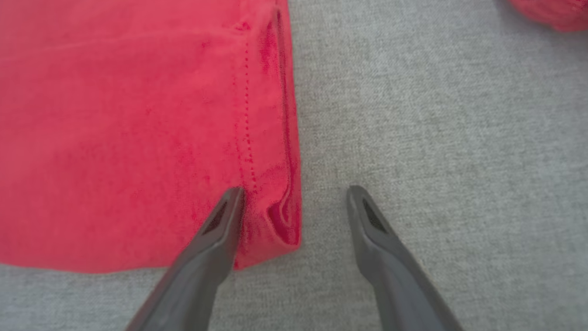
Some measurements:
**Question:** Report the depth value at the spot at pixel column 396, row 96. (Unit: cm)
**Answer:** The depth is 11.1 cm.

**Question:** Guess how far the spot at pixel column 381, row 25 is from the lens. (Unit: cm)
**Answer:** Estimated at 12.4 cm.

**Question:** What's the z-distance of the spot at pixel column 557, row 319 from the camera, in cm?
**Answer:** I'd estimate 8.0 cm.

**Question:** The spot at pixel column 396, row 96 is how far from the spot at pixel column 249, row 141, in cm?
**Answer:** Just about 5.9 cm.

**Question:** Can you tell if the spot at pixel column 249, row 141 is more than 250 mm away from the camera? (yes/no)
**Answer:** no

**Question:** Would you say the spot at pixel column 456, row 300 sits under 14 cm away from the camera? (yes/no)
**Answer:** yes

